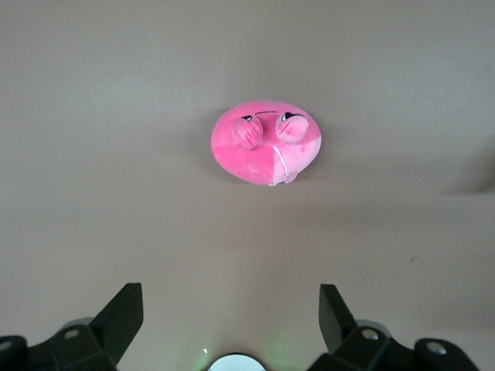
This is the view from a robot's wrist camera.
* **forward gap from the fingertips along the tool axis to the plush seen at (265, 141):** 31 centimeters
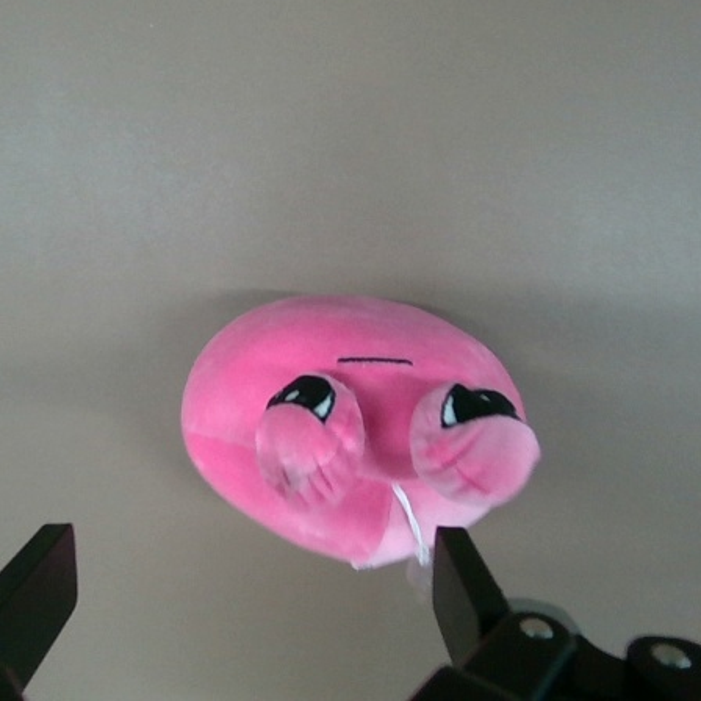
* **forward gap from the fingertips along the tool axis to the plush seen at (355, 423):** 8 centimeters
